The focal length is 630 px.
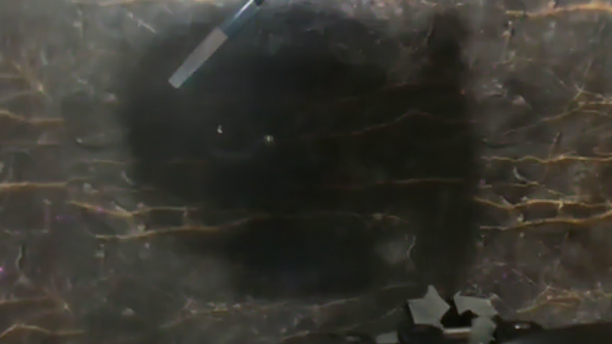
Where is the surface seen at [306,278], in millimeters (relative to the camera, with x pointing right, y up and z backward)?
(1, -74, -441)

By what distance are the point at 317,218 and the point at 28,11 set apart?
213 mm

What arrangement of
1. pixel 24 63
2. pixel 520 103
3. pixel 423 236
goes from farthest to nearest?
pixel 423 236, pixel 520 103, pixel 24 63

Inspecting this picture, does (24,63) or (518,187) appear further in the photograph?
(518,187)

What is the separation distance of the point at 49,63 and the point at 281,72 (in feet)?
0.442

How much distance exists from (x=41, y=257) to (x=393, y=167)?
236 millimetres

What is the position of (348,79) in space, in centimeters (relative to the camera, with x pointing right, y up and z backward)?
(2.7, 5.8, -39.8)

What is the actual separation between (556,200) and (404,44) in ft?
0.518

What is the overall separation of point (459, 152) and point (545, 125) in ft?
0.198

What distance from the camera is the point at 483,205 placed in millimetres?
436

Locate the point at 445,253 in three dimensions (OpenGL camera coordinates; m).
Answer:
(0.099, -0.058, -0.446)

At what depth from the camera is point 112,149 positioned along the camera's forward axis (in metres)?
0.401

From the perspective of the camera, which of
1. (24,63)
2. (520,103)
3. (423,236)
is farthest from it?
(423,236)

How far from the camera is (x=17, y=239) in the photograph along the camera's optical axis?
1.363 ft

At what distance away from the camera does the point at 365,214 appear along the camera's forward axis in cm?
43.0

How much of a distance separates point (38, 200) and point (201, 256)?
107 millimetres

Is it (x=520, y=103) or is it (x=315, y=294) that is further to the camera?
(x=315, y=294)

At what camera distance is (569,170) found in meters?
0.432

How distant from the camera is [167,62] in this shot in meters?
0.386

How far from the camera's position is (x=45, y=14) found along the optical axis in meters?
0.372

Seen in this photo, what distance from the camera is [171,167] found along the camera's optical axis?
407 mm

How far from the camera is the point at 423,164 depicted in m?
0.422

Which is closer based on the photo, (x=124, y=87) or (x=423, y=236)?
(x=124, y=87)
